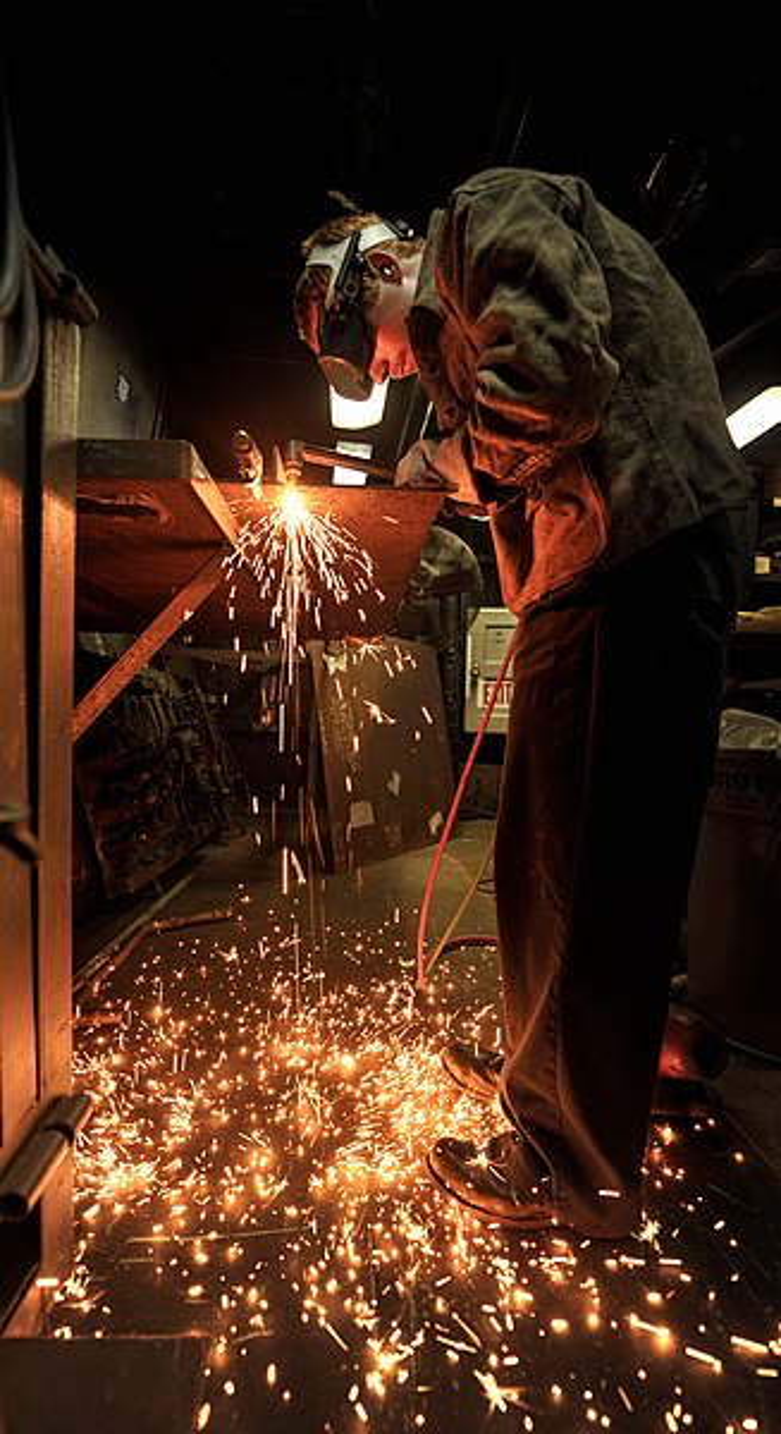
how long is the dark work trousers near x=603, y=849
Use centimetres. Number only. 96.2
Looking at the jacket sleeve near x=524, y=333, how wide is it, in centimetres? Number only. 22.1
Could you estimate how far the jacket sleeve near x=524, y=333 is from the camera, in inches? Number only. 39.2
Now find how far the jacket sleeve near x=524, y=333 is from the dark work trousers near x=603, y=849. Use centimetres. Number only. 71.6
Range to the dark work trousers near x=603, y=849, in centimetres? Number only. 109.2
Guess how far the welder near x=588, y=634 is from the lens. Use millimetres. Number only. 1124
